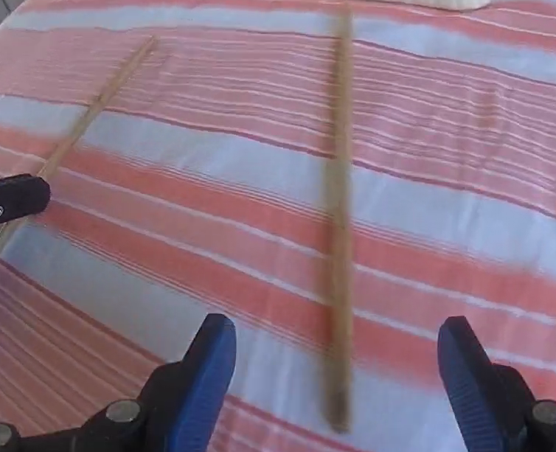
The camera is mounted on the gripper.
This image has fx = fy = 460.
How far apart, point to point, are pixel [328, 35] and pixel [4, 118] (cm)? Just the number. 23.8
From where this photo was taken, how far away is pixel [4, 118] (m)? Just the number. 0.285
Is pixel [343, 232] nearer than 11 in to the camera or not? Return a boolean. true
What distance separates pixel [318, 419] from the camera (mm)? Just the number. 139
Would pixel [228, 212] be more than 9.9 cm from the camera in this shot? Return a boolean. true
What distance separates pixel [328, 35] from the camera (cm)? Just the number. 24.5
